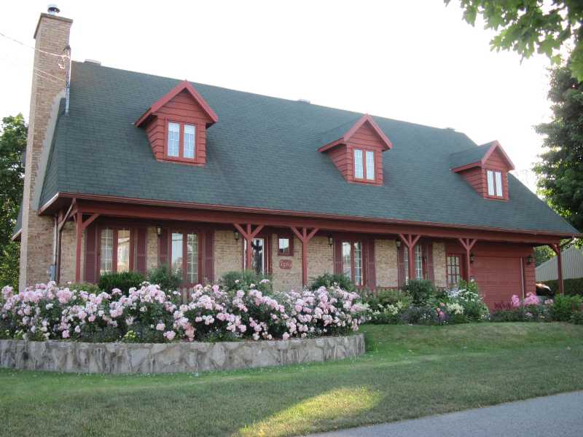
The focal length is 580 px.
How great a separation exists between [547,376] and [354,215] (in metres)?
9.41

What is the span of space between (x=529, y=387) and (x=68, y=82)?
47.6ft

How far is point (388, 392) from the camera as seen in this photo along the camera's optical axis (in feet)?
25.0

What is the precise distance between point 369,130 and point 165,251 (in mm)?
8669

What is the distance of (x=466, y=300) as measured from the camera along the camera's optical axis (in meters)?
17.3

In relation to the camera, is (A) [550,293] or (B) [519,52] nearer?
(B) [519,52]

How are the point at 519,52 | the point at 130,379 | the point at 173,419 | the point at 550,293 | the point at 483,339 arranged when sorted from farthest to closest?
1. the point at 550,293
2. the point at 483,339
3. the point at 130,379
4. the point at 173,419
5. the point at 519,52

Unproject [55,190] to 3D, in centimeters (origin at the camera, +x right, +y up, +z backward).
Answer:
(-556, 66, -1376)

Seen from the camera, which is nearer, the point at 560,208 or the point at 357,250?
the point at 357,250

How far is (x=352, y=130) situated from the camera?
794 inches

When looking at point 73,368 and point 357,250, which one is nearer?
point 73,368

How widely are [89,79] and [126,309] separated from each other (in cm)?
1083

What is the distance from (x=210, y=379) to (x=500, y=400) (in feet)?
13.5

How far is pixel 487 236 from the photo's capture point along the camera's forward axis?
832 inches

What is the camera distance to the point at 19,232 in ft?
65.7

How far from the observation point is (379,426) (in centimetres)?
623

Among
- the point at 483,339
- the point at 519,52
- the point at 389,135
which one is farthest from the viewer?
the point at 389,135

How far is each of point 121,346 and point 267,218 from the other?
7566 millimetres

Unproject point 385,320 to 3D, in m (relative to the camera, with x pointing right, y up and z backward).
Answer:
(2.54, -2.78, -15.80)

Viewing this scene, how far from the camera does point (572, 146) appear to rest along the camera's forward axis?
26219mm

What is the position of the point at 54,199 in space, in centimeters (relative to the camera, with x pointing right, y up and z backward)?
(-560, 44, -1377)

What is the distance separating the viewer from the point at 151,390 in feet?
24.8

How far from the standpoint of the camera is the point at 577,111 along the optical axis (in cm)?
2559
